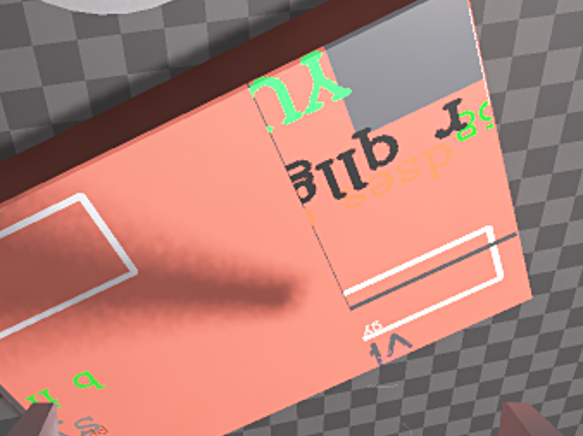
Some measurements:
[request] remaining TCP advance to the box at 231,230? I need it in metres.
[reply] ~0.041 metres.
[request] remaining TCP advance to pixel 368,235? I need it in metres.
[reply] ~0.050 metres.
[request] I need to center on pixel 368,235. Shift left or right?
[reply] Right.
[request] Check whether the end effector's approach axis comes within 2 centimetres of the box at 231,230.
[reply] No.
